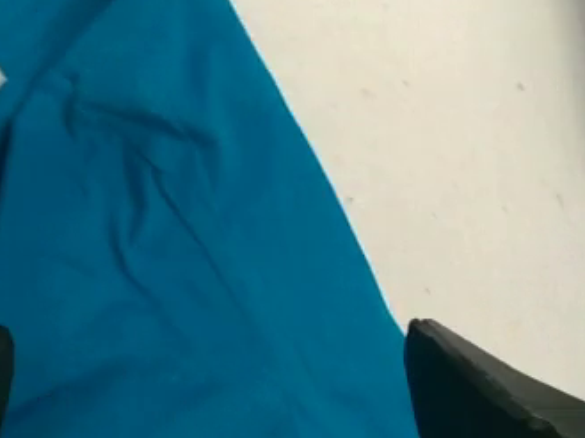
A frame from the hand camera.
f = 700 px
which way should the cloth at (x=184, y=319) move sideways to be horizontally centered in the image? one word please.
right
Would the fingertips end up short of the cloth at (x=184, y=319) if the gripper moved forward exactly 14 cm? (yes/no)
no
